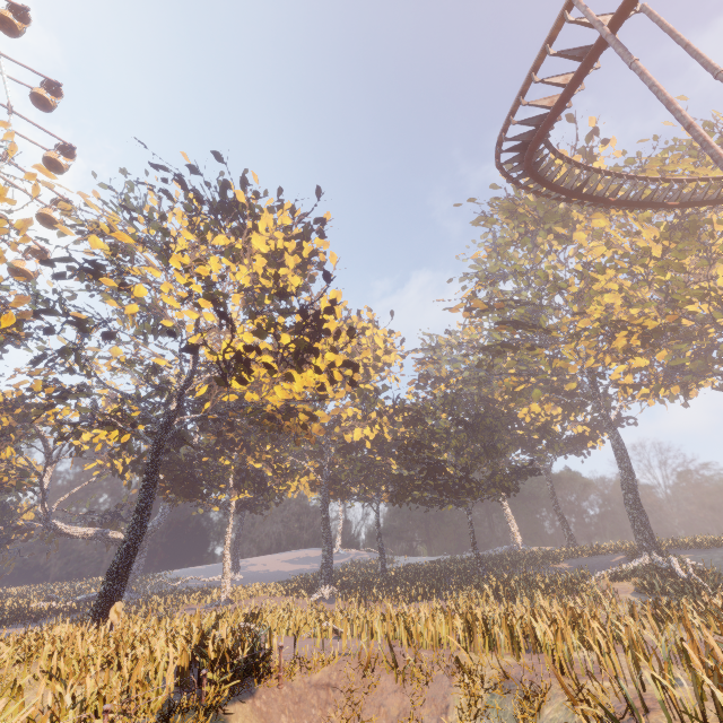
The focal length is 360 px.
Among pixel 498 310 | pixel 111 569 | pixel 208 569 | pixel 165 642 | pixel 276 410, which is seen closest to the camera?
pixel 165 642

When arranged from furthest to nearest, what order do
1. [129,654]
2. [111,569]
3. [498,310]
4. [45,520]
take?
1. [45,520]
2. [498,310]
3. [111,569]
4. [129,654]

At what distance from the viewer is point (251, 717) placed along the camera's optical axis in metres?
8.92

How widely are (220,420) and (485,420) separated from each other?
81.0ft

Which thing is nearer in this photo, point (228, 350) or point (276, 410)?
point (228, 350)

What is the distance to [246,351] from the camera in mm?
19312

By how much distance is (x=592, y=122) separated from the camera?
36.2 meters

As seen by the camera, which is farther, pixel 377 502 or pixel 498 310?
pixel 377 502

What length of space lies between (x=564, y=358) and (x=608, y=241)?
32.6ft

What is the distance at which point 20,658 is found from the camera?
13.2 metres

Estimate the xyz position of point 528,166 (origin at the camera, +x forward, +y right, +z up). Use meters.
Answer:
(16.34, 7.53, 8.81)

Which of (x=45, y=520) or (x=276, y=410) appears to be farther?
(x=45, y=520)

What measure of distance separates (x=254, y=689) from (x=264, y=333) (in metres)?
15.7

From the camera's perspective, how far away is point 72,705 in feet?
30.6

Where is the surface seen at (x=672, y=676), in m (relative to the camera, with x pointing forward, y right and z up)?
(8.12, 6.99, -7.06)

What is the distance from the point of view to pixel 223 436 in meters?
40.6

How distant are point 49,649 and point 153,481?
8.80 meters

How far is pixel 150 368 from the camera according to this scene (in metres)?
29.7

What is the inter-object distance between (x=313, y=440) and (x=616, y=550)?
3395cm

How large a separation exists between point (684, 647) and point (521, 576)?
92.3 ft

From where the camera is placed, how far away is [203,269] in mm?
16797

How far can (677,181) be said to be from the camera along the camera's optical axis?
21375 millimetres

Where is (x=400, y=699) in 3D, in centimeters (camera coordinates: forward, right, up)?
(988, 106, -924)
